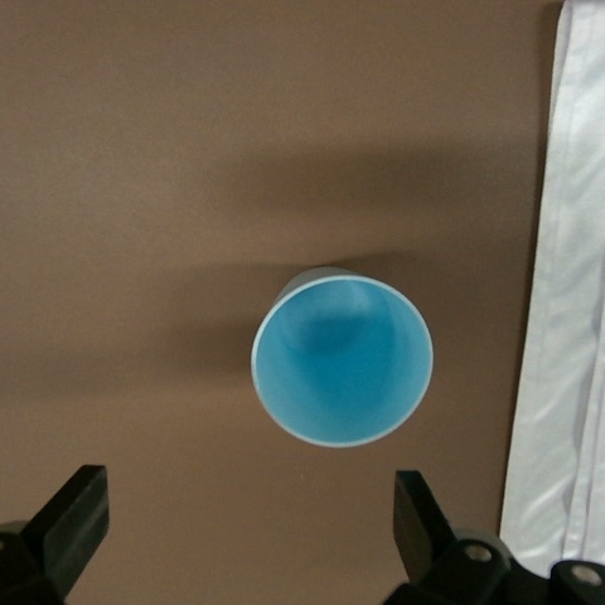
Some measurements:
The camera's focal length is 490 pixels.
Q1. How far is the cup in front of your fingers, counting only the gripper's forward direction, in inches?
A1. 5.0 in.

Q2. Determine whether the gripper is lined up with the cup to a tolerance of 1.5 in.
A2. No.

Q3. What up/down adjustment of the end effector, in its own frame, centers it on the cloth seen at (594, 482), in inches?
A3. 2.4 in down.

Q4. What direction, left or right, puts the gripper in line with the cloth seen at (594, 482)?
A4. Right.

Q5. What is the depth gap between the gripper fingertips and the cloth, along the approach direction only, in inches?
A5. 5.6 in.

